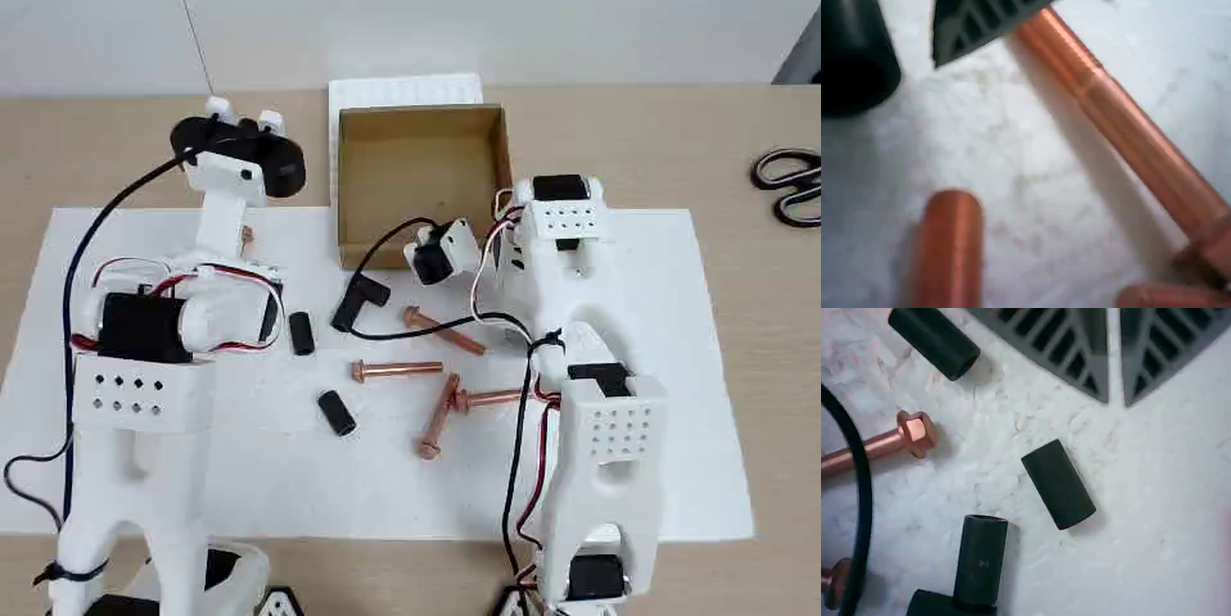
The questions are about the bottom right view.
what's the real distance the short black cylindrical sleeve seen at <1058, 484> to the surface at <967, 446>
Use inches. Answer in JSON. -> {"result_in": 3.3}
Let me know the depth of the surface at <1126, 514>. Use inches. Answer in JSON. -> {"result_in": 9.8}
Work out how far the surface at <1046, 480> is from the camera's viewpoint. Use inches. Answer in JSON. -> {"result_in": 8.9}
Is the separation between the surface at <1119, 453> and the camera under 5 inches? Answer in JSON. -> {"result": false}
how far the surface at <1027, 516> from the surface at <980, 439>
Use inches. Answer in JSON. -> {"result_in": 3.0}
